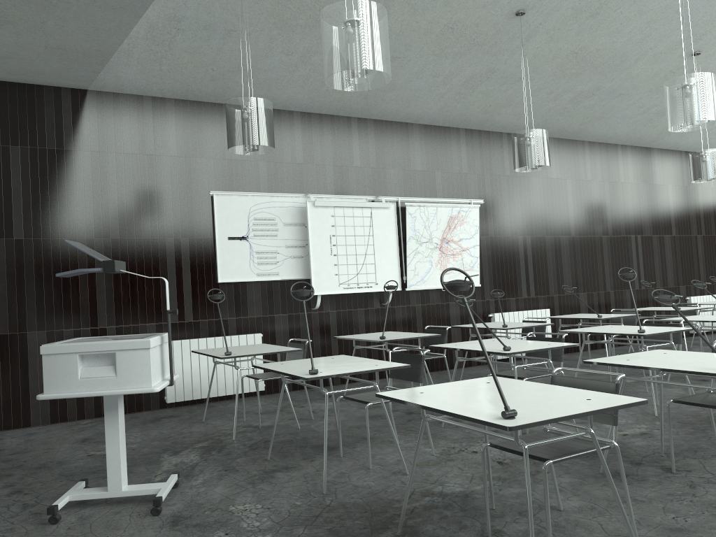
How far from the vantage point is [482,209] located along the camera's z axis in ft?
28.1

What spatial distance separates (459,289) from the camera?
7.70ft

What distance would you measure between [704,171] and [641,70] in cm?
154

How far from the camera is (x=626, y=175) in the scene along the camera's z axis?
10108mm

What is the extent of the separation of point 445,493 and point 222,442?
6.89 ft

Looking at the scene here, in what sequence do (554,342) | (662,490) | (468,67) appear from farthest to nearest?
1. (468,67)
2. (554,342)
3. (662,490)

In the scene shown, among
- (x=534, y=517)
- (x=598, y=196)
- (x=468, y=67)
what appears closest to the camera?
(x=534, y=517)

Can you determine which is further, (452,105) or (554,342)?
(452,105)

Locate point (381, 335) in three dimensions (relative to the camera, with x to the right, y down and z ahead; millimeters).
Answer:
(234, 668, 6206)

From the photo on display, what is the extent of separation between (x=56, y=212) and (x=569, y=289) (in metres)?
5.68

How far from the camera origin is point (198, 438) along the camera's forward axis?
497 centimetres

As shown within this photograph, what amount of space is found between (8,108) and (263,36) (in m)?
2.51

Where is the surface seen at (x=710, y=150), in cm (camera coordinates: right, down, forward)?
(428, -143, 754)

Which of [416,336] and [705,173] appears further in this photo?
[705,173]

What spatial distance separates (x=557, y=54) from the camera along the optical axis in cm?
726

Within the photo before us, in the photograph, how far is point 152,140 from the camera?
647cm

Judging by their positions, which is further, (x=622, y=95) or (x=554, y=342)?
(x=622, y=95)

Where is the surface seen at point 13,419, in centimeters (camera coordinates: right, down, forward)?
(-317, 139, 570)

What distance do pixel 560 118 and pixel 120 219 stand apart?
6.09 meters

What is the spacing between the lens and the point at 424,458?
4.08m

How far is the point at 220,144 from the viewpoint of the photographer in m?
6.83

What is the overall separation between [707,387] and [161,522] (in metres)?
2.84

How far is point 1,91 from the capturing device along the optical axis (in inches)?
230
